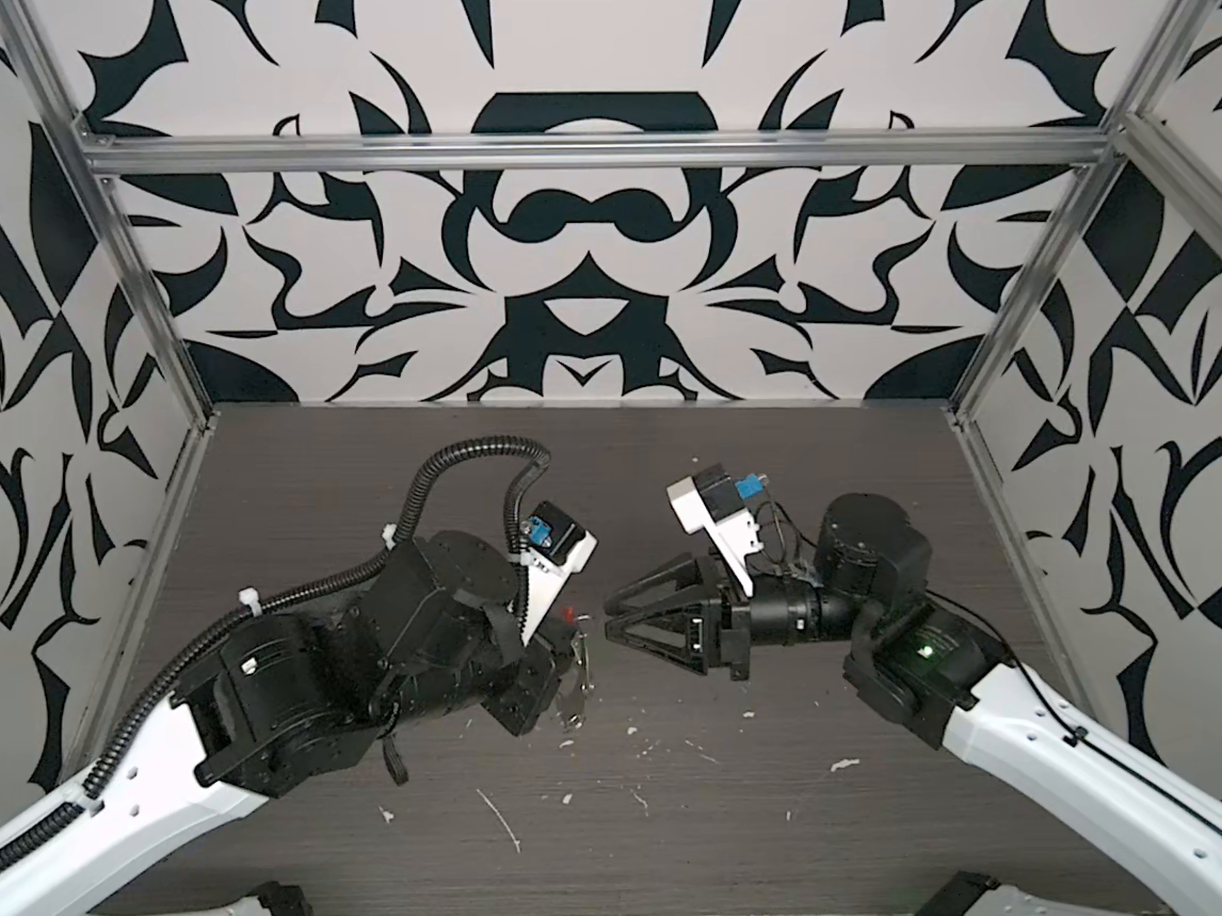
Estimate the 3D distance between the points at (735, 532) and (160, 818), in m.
0.398
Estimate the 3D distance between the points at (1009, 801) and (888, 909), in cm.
35.8
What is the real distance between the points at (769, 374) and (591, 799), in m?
0.697
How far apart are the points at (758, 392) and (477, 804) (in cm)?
74.9
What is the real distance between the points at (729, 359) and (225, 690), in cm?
96.5
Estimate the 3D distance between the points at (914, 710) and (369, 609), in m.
0.365
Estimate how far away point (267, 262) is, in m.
1.081
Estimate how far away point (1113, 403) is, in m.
0.966
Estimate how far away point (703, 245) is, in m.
1.072
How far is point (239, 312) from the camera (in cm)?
114.7
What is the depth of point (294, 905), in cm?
67.8
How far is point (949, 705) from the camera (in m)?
0.518
